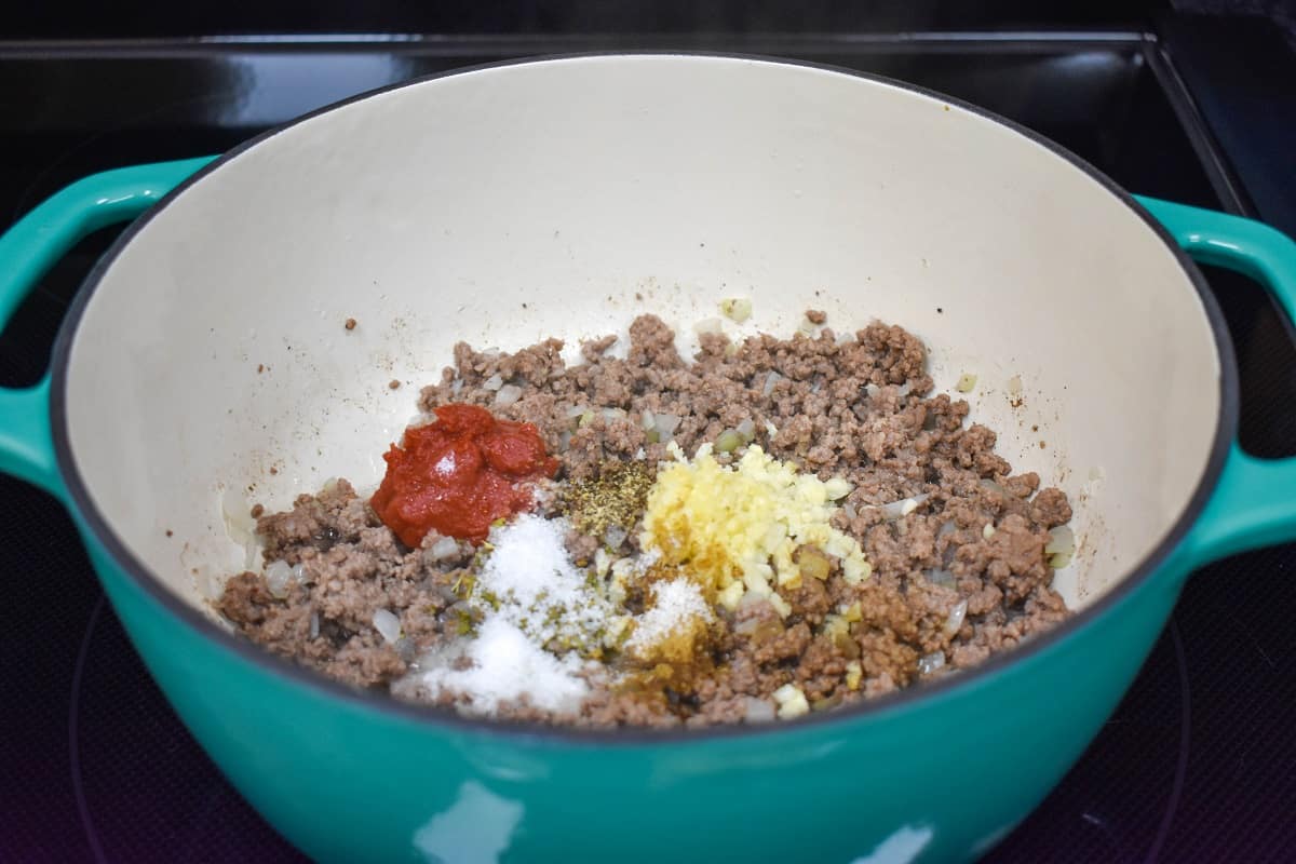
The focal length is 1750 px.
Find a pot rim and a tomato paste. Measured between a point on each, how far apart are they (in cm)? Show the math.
Pot rim: at (622, 740), depth ≈ 34.0 cm
Tomato paste: at (460, 474), depth ≈ 48.8 cm
Offset across the image ≈ 6.7 cm
Depth offset = 48.8 − 34.0 = 14.8 cm
Distance = √(offset across the image² + depth offset²) = √(6.7² + 14.8²) = 16.2 cm
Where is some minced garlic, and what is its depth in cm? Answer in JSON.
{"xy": [744, 524], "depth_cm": 47.1}
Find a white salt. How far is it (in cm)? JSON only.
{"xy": [511, 673], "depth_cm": 43.9}
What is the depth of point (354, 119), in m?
0.491
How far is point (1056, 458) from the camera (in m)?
0.498
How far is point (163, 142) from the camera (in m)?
0.595
